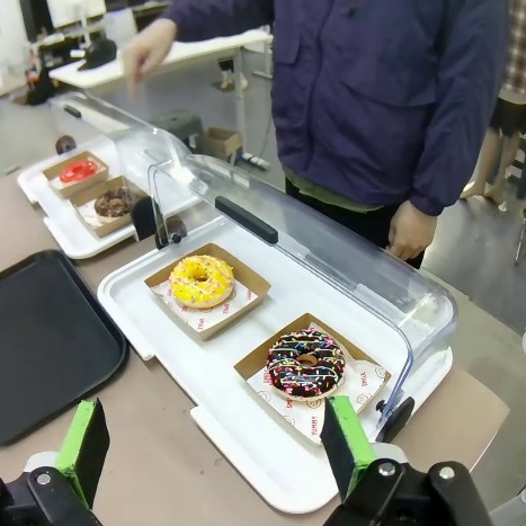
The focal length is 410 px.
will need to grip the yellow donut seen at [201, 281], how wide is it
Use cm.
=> 9.1 cm.
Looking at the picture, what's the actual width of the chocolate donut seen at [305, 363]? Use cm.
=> 9.0 cm.
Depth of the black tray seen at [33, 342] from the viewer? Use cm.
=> 56.1 cm.
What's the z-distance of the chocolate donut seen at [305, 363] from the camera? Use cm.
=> 46.6 cm.
